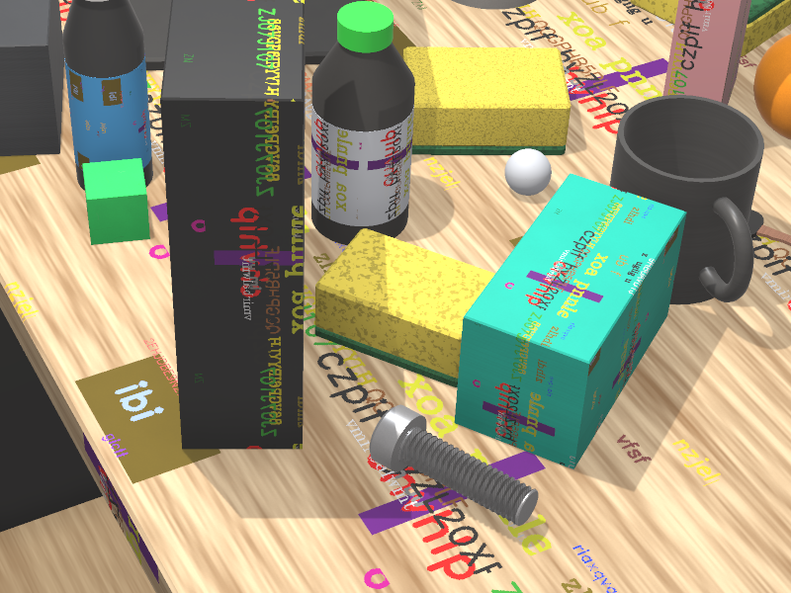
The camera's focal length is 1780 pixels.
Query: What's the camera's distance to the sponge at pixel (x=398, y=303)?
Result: 0.924 m.
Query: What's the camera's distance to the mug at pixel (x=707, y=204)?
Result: 0.941 m.
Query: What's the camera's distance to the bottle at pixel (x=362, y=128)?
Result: 0.960 m.
